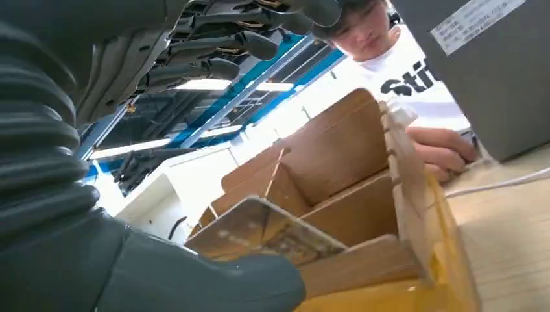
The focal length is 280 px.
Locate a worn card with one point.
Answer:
(263,227)

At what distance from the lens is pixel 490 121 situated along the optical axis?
282 millimetres

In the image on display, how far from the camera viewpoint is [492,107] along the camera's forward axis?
27.6cm
